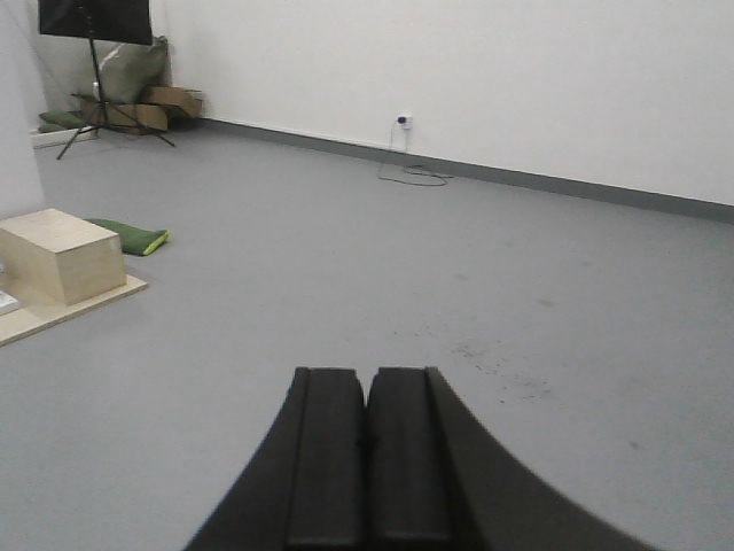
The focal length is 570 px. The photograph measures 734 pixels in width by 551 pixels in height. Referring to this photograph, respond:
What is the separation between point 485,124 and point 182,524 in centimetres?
297.9

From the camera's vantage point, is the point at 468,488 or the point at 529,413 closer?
the point at 468,488

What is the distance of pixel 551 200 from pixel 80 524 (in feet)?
9.28

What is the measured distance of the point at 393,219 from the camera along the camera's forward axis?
2.98 metres

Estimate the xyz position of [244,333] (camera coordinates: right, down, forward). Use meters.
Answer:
(-0.411, 0.252, 1.908)

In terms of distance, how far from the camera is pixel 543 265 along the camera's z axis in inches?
96.87

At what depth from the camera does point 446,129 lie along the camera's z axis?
3.75 metres

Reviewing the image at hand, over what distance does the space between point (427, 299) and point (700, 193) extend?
1.80 metres

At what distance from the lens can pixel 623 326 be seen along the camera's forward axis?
198.8 cm

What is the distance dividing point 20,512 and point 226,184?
2.55m

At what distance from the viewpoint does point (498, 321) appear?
6.580 feet

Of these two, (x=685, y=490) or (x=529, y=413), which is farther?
(x=529, y=413)

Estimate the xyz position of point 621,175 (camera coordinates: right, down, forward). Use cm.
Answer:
(141.5, -46.5, 321.7)

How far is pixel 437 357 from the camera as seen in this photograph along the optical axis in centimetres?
178.6

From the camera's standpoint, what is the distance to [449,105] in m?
3.68

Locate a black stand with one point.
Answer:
(96, 20)

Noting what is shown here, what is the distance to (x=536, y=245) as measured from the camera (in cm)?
266.8

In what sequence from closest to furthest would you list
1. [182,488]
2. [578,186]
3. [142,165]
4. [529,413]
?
[182,488] < [529,413] < [578,186] < [142,165]
